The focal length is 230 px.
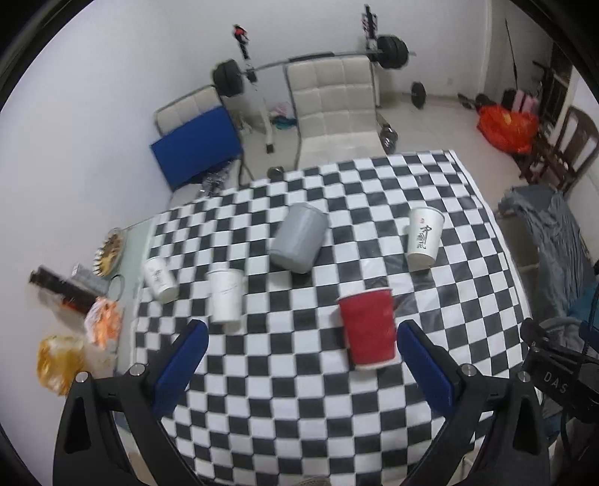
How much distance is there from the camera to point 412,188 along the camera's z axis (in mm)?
456

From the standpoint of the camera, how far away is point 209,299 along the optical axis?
16.59 inches

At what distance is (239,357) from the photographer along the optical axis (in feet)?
1.178

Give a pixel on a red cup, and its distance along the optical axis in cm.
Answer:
[369,329], 28.9 cm

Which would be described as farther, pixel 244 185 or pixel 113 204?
pixel 113 204

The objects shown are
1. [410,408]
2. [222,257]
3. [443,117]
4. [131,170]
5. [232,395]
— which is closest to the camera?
[410,408]

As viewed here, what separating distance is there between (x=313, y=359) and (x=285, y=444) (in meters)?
0.161

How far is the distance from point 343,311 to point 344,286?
78mm

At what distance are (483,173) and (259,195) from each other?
1.779 meters

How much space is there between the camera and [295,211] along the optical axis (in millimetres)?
381

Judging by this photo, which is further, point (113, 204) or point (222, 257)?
point (113, 204)

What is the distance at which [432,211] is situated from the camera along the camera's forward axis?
349mm

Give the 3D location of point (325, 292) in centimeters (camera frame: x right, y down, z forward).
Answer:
(3.8, 6.7, 38.8)

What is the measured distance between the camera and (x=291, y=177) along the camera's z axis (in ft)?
1.746

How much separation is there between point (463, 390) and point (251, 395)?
0.356m

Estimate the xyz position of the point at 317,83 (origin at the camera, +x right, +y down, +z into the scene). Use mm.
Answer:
(66, -764, 830)

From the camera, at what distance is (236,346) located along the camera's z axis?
370 millimetres

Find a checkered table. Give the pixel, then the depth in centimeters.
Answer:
(300, 393), 31.7 centimeters

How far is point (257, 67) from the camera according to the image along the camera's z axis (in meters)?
1.323
